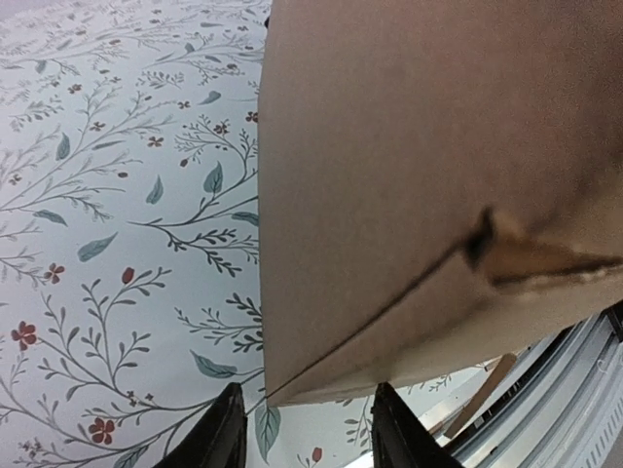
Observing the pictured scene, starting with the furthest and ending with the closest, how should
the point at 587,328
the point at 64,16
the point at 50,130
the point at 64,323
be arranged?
the point at 64,16 > the point at 587,328 > the point at 50,130 > the point at 64,323

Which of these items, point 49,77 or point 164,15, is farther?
point 164,15

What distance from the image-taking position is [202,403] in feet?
0.525

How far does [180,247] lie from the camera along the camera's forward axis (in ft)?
0.680

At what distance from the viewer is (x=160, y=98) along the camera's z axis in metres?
0.279

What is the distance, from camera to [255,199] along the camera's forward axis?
243 millimetres

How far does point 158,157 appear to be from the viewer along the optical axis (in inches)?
9.53

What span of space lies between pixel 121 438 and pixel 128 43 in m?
0.408

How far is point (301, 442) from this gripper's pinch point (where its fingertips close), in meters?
0.095

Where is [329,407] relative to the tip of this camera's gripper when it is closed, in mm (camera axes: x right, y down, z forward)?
(12, 51, 82)

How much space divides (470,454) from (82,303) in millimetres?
273

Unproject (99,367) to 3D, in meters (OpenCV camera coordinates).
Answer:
(-0.119, 0.079, 0.153)

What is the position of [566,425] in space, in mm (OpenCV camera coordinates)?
(223, 170, 193)

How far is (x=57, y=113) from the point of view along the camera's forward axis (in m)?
0.241

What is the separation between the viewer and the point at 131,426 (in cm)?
14.1

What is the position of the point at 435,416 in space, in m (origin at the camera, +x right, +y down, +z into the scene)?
(0.084, 0.125, 0.186)

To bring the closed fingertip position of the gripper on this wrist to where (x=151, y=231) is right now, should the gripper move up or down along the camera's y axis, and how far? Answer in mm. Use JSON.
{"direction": "up", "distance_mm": 51}

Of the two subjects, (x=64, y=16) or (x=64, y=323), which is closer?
(x=64, y=323)

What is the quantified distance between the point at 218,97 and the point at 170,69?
74 mm

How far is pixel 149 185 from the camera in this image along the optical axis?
0.226 meters

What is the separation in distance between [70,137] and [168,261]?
15.8 cm

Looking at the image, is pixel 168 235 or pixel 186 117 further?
pixel 186 117

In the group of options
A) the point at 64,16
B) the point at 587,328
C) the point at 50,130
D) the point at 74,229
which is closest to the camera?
the point at 74,229

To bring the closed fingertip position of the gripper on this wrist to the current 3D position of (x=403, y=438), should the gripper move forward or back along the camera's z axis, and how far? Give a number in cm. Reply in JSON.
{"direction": "back", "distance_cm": 2.9}

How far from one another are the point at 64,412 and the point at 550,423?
13.71 inches

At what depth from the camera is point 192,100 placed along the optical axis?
287 millimetres

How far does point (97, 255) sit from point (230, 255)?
0.297 ft
